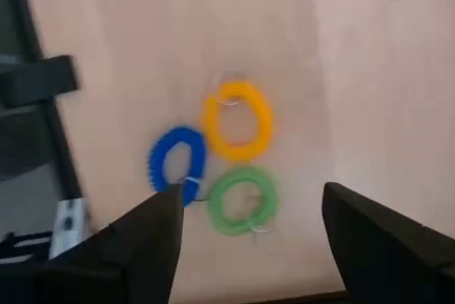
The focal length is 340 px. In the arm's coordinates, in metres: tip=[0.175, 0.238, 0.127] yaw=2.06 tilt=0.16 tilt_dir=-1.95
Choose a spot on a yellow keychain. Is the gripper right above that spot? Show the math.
Yellow keychain: at (239, 153)
Spot straight below the gripper: (253, 122)
Gap right in the image ~ -0.010 m
Gap up in the image ~ -0.021 m
Image right, in the arm's axes = (cos(yaw), sin(yaw)) = (cos(2.06), sin(2.06)) = (-0.470, 0.883)
Image up, in the arm's axes = (-sin(yaw), cos(yaw)) = (-0.883, -0.470)
Move = gap right * image right + gap up * image up = -0.010 * (-0.470, 0.883) + (-0.021) * (-0.883, -0.470) = (0.023, 0.001) m
Goal = tip + move = (0.175, 0.238) + (0.023, 0.001) = (0.198, 0.239) m
Distance to move = sqrt(0.023**2 + 0.001**2) = 0.023 m
Lined up (within 0.02 m)? 0.023 >= 0.02, so no
